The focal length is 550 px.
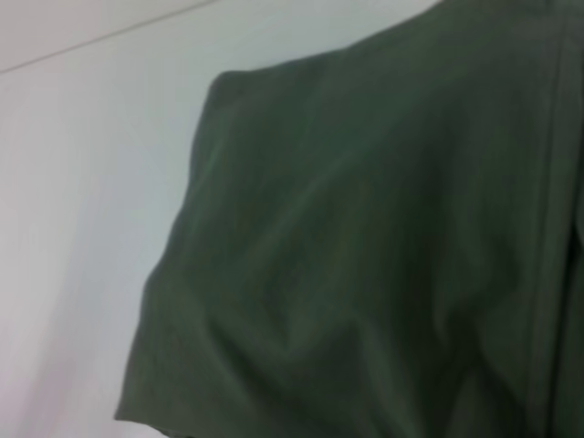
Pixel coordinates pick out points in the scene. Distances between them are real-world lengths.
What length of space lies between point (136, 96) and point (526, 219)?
1.109 ft

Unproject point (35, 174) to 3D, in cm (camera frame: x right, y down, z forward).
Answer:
(-24.4, -4.2, 51.8)

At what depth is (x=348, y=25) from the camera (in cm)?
35.1

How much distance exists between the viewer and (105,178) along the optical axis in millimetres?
455

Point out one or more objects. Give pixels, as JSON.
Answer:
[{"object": "shirt", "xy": [365, 275]}]

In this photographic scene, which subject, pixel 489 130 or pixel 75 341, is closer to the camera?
pixel 489 130

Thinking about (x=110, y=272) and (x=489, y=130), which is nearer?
(x=489, y=130)

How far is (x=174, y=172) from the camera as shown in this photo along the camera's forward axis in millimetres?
409

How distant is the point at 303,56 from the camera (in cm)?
36.6

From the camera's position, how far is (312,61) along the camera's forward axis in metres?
0.338

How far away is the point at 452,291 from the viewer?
24.1 cm

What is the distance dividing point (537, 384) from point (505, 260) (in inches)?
2.02

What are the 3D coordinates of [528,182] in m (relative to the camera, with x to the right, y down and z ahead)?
(0.101, -0.016, 0.243)

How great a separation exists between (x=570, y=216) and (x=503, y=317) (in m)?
0.050

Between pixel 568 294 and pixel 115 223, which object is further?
pixel 115 223

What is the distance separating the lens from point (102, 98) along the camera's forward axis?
1.611 ft

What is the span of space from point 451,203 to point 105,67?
37.3cm

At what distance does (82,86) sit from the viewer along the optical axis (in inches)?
20.33
